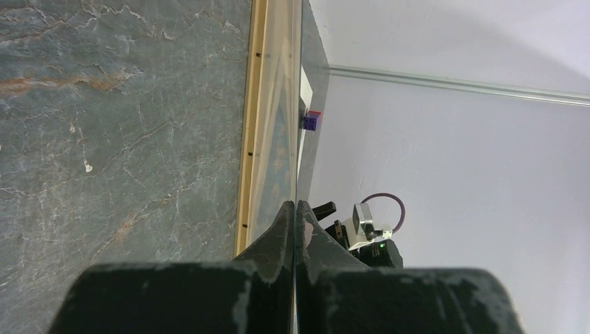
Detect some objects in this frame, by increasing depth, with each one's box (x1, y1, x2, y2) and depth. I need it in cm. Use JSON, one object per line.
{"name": "wooden frame", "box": [234, 0, 268, 256], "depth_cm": 39.1}
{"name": "purple box", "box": [301, 111, 321, 131], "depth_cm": 71.7}

